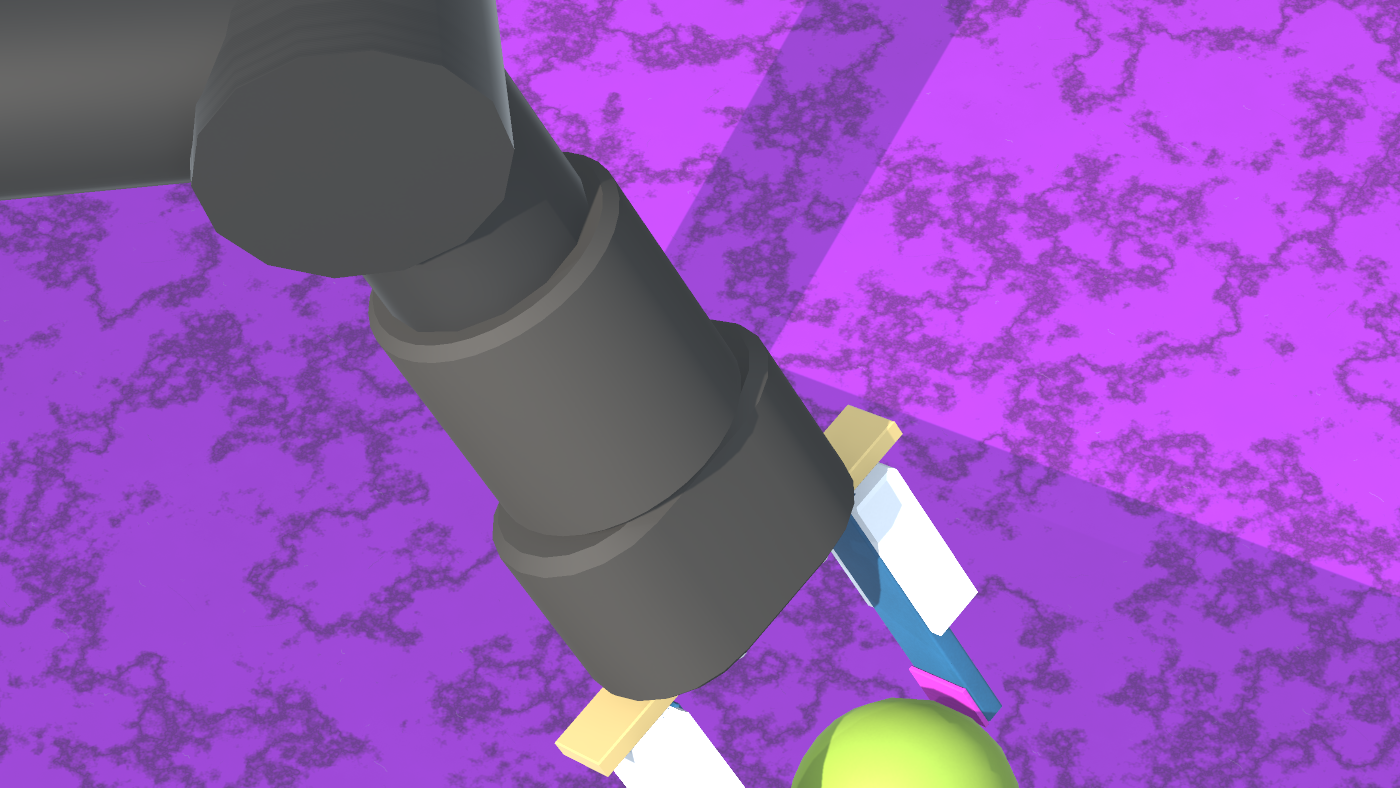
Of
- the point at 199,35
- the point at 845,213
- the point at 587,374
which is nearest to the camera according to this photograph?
the point at 199,35

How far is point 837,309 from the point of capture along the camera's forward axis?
251.1 centimetres

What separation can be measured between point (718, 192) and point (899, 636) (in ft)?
4.791

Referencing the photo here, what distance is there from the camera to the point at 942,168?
258.7 cm

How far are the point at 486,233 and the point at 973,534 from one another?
4.753 ft

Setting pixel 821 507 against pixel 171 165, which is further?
pixel 821 507

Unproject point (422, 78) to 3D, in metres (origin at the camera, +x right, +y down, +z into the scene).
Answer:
(-0.063, -0.071, 0.911)

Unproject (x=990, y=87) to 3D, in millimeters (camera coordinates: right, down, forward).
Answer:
(190, -200, 2634)

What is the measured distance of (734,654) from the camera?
1046 mm

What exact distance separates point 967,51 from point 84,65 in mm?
1777

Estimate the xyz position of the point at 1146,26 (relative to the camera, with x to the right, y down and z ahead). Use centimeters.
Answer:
(29.5, -24.3, 266.6)

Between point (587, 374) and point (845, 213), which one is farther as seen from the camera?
point (845, 213)

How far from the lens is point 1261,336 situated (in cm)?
248.5

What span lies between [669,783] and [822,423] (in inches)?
54.94

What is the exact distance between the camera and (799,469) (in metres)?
1.045

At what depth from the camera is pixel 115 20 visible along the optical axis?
917 mm

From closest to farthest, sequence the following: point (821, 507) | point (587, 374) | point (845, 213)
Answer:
point (587, 374) → point (821, 507) → point (845, 213)

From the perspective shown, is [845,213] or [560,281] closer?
[560,281]

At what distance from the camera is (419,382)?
0.994 metres

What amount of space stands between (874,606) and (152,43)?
0.306m

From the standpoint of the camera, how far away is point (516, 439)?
995 mm

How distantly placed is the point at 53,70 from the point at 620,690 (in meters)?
0.242

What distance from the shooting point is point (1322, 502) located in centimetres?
239.8
